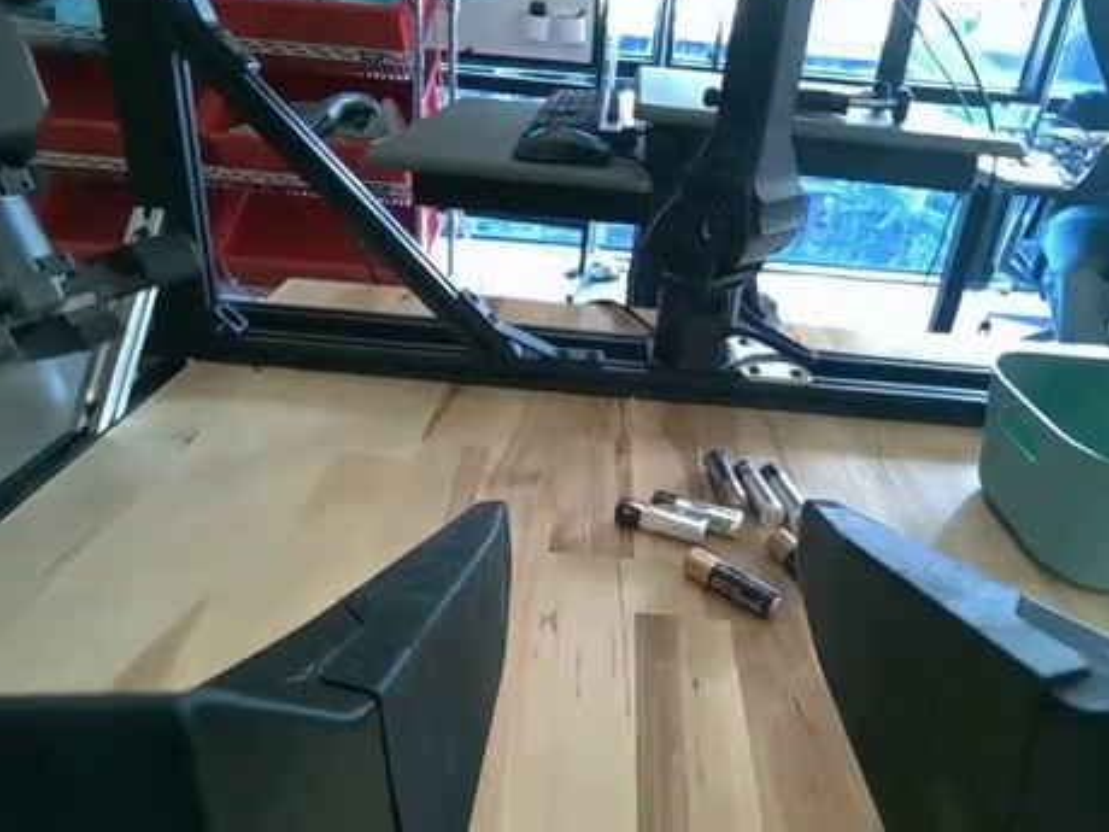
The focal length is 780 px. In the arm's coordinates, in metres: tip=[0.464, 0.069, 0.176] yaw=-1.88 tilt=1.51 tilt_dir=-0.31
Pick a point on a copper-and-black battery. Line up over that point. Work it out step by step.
Copper-and-black battery: at (746, 589)
Where the gripper would land: below the picture
Gap right in the picture: about 0.075 m
Gap up in the picture: about 0.206 m
Picture right, in the arm's axes = (cos(yaw), sin(yaw)) = (cos(-1.88), sin(-1.88)) = (-0.304, -0.953)
Picture up, in the arm's axes = (-sin(yaw), cos(yaw)) = (0.953, -0.304)
Move = gap right * picture right + gap up * picture up = 0.075 * (-0.304, -0.953) + 0.206 * (0.953, -0.304) = (0.174, -0.134) m
New position = tip + move = (0.464, 0.069) + (0.174, -0.134) = (0.638, -0.065) m
Distance to move = sqrt(0.174^2 + (-0.134)^2) = 0.220 m
Lined up before the move (within 0.02 m)? 0.220 >= 0.02, so no
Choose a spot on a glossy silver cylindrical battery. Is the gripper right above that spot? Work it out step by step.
Glossy silver cylindrical battery: at (724, 517)
Where the gripper would land: below the picture
Gap right in the picture: about 0.073 m
Gap up in the picture: about 0.259 m
Picture right, in the arm's axes = (cos(yaw), sin(yaw)) = (cos(-1.88), sin(-1.88)) = (-0.304, -0.953)
Picture up, in the arm's axes = (-sin(yaw), cos(yaw)) = (0.953, -0.304)
Move = gap right * picture right + gap up * picture up = 0.073 * (-0.304, -0.953) + 0.259 * (0.953, -0.304) = (0.225, -0.148) m
New position = tip + move = (0.464, 0.069) + (0.225, -0.148) = (0.689, -0.079) m
Distance to move = sqrt(0.225^2 + (-0.148)^2) = 0.269 m
Lined up (within 0.02 m)? 0.269 >= 0.02, so no
